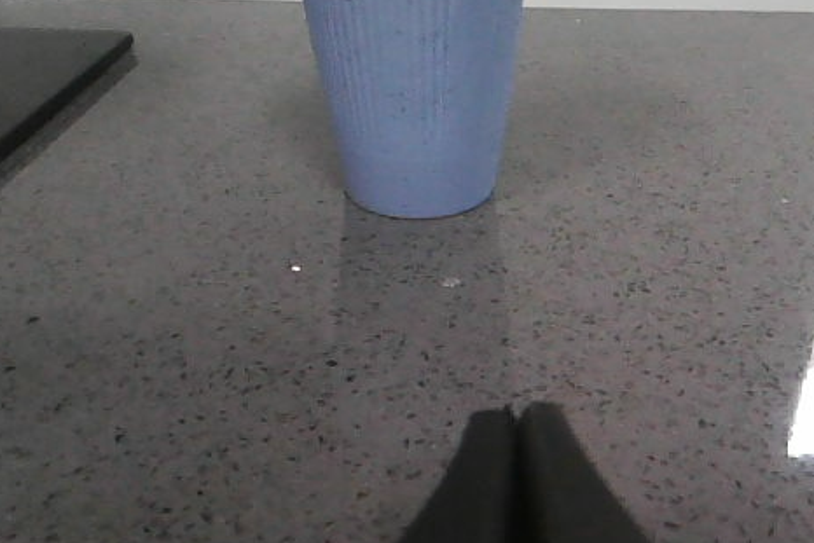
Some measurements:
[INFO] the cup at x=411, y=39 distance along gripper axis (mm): 169
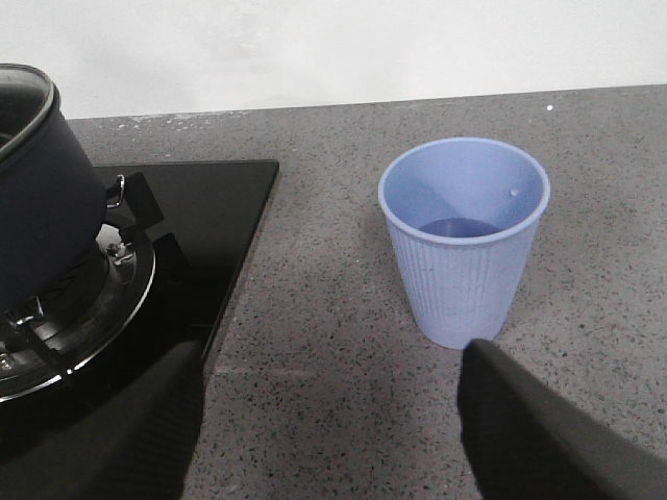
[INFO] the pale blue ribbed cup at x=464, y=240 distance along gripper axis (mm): 117
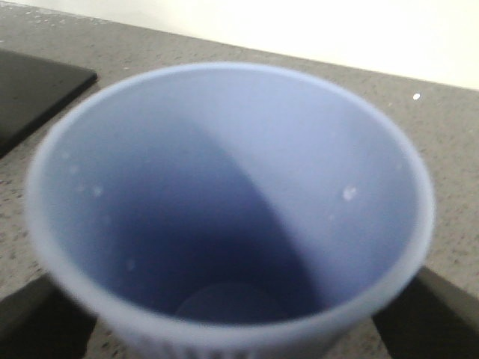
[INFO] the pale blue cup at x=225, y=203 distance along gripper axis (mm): 24
